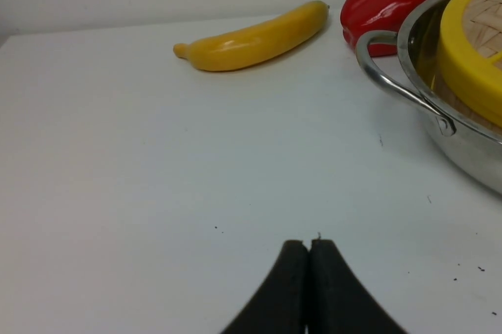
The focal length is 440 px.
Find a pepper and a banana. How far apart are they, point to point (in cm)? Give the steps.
Pepper: pixel (382, 1), depth ≈ 43.2 cm
Banana: pixel (233, 50), depth ≈ 45.2 cm
Difference in the image plane ≈ 15.4 cm
Depth difference = 45.2 − 43.2 = 2.0 cm
Total distance = √(difference in the image plane² + depth difference²) = √(15.4² + 2.0²) = 15.5 cm
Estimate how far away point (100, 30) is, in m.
0.567
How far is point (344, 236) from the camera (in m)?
0.289
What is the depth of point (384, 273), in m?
0.266
